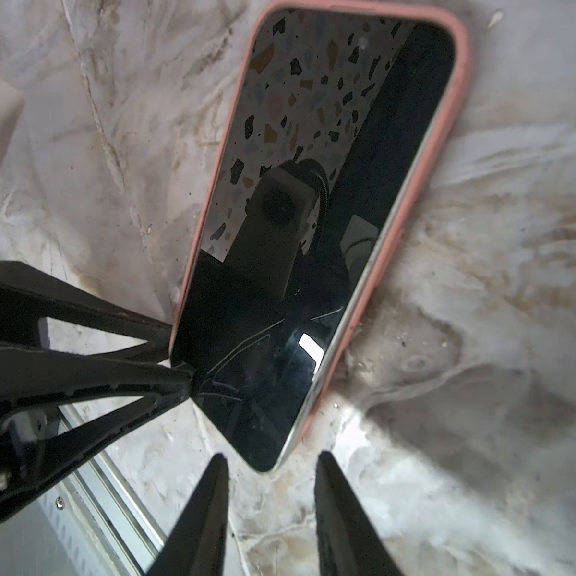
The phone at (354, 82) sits 0.110 meters from the gripper's fingertips.
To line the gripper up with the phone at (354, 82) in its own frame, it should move 0.026 meters to the right and 0.095 meters up.
